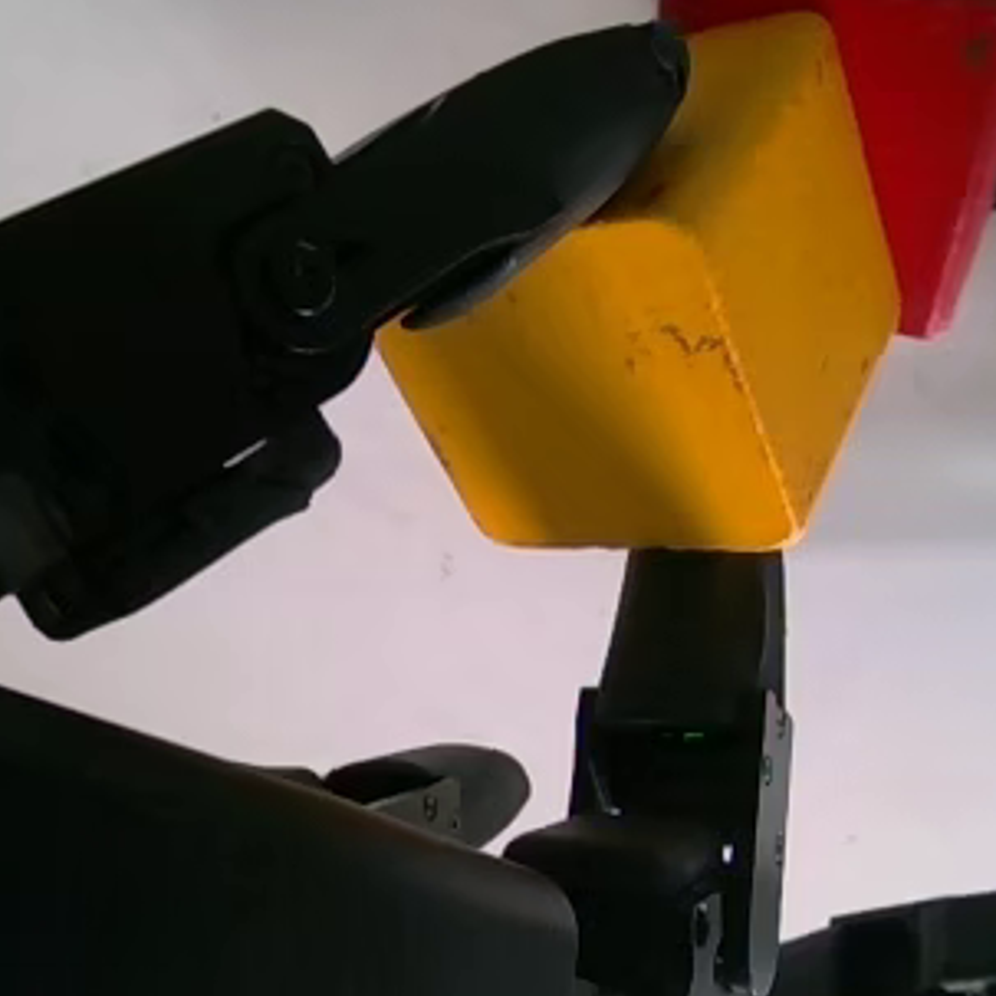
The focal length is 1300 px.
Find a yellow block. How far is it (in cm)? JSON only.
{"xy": [655, 392], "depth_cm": 14.0}
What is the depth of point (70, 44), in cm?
29.0
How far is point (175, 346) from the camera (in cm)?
8.7
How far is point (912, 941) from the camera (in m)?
0.25
